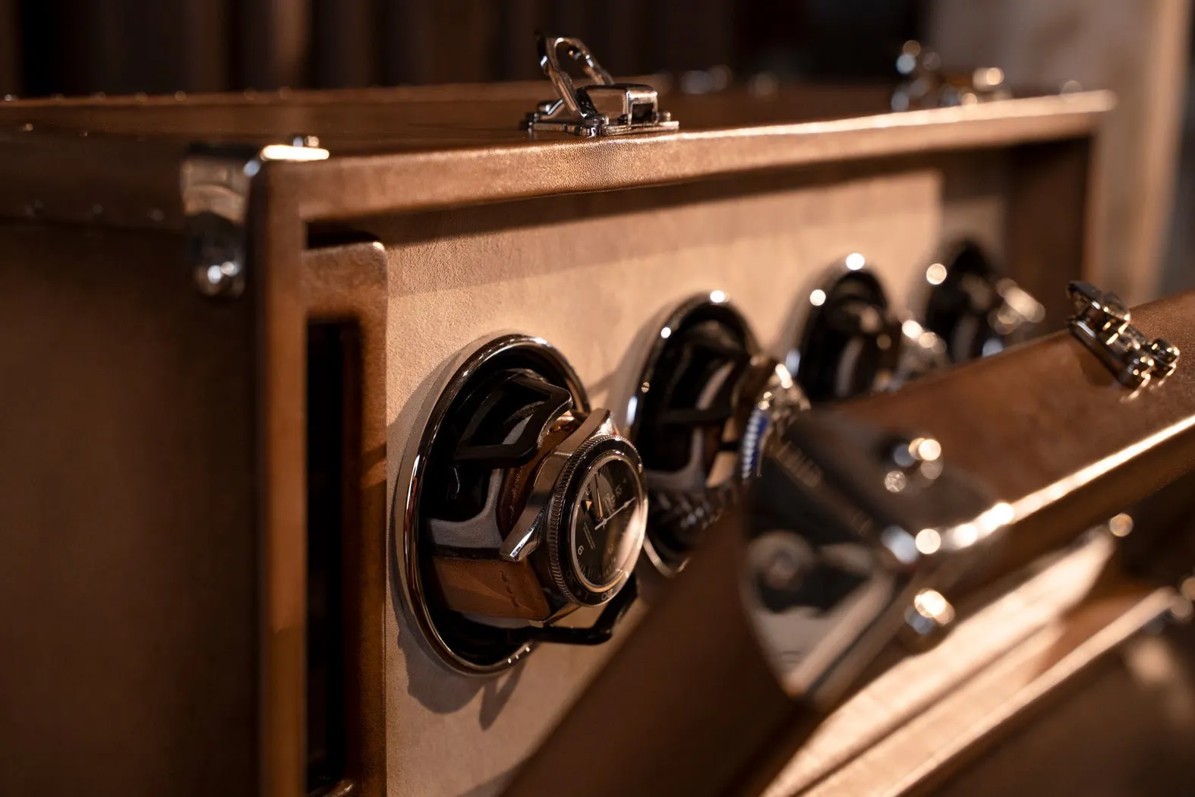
Need depth of the spot at pixel (751, 612) from the camera.
41.6 cm
How far off is the watch dial @ (607, 524) from the brown leather watch strap @ (491, 587)?
3.4 cm
Tell me if the watch dial @ (607, 524) is nearer to the camera than 90 cm.
Yes
Depth of the brown leather watch strap @ (491, 587) from the viewer?
47.5 cm
What distance is the silver clasp @ (593, 98) from the camera at?
52.4 cm
